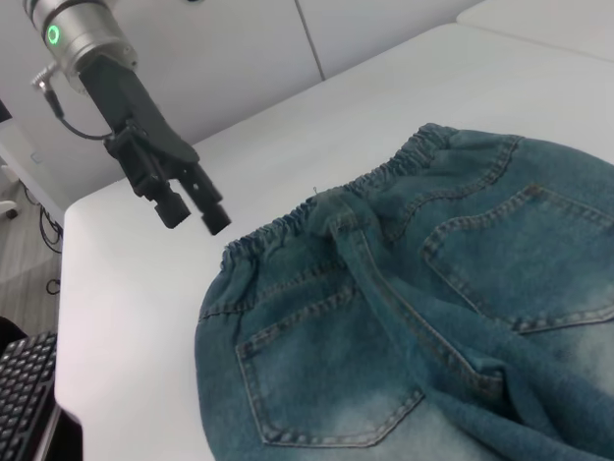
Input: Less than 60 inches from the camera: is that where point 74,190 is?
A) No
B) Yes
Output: B
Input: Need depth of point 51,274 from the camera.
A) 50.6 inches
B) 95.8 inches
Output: B
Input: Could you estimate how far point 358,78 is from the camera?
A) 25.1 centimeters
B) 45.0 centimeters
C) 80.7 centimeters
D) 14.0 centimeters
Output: C
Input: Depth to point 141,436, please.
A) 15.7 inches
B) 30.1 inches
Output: A
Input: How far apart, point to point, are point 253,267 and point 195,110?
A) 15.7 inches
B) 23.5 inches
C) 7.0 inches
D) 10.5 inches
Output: A
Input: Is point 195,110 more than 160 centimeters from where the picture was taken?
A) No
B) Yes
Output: A
